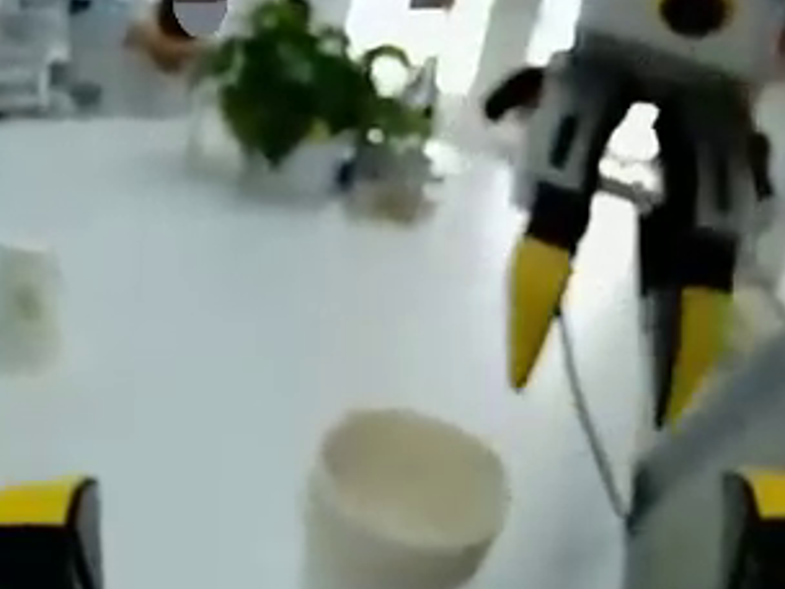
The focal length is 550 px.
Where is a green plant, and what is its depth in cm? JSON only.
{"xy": [293, 78], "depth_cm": 75.5}
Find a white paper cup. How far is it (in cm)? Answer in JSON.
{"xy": [406, 492], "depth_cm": 17.4}
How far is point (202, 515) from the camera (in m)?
0.258
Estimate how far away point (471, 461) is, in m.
0.193
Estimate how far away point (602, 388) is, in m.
0.510
